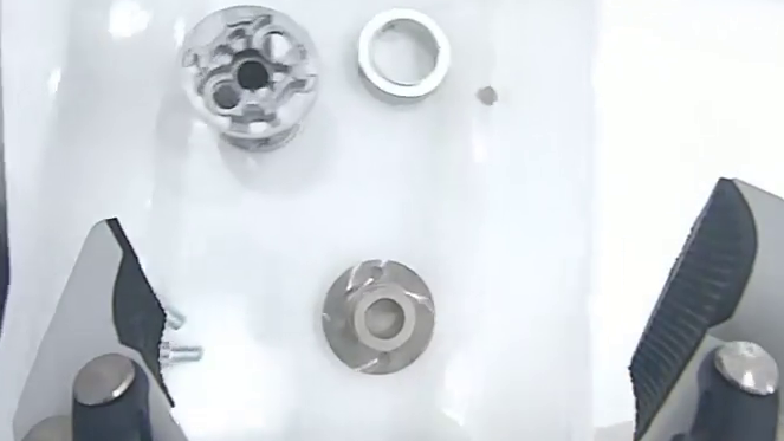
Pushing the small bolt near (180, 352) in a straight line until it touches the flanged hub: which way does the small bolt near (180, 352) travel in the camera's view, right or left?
Right
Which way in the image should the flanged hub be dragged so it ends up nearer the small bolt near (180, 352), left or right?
Left
